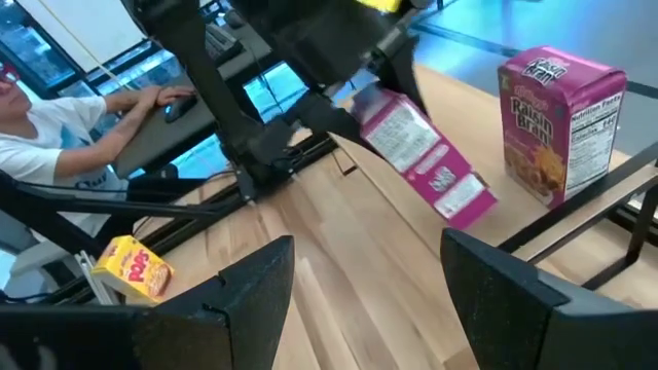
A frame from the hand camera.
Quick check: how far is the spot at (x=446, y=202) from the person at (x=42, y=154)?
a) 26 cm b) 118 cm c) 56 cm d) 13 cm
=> b
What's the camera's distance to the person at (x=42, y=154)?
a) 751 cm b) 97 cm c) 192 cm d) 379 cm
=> b
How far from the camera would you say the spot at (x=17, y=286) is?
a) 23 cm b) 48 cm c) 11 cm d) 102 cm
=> d
